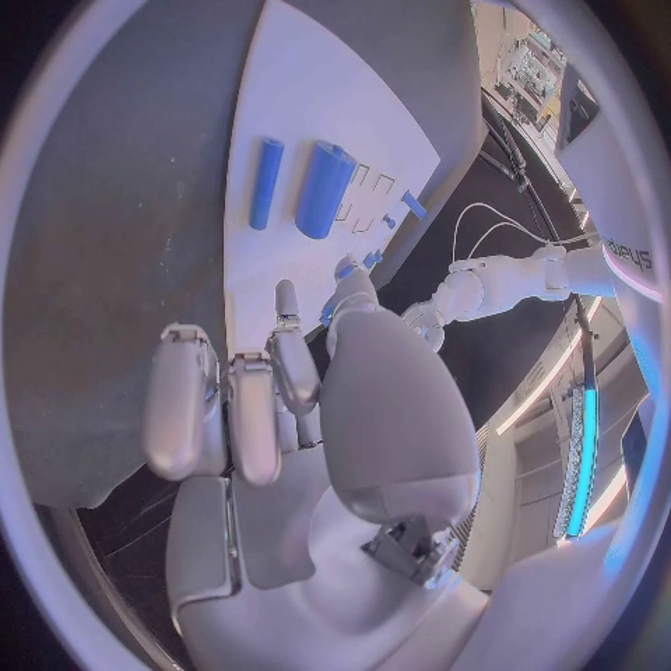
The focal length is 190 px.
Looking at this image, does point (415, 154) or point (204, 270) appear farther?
point (415, 154)

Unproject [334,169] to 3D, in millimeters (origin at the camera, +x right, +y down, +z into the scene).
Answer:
(4, -95, 116)

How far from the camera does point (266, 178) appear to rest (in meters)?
0.096

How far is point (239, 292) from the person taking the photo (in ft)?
0.560

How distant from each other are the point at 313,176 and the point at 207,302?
12.6 cm

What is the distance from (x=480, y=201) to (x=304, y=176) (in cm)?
77.8

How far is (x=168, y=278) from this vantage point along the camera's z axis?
0.105 meters

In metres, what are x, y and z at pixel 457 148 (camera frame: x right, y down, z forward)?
(0.292, -0.337, 0.286)

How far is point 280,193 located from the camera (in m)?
0.128

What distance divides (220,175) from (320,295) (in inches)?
9.89

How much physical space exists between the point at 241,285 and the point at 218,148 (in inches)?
4.06

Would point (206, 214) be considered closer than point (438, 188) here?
Yes

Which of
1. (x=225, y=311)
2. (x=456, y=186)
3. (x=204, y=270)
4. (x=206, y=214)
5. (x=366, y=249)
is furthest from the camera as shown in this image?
(x=456, y=186)

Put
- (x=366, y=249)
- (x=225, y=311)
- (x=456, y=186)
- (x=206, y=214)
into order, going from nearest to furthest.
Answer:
(x=206, y=214) < (x=225, y=311) < (x=366, y=249) < (x=456, y=186)

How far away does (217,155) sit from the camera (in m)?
0.079

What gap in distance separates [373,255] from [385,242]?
0.149 feet

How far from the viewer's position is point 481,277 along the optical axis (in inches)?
12.51

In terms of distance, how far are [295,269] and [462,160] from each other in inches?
21.09

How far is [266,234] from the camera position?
0.484 ft

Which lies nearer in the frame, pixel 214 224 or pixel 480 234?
pixel 214 224

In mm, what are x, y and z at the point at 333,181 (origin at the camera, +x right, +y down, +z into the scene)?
(4, -91, 122)

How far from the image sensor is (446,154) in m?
0.271

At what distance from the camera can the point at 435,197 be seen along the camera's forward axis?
1.401ft
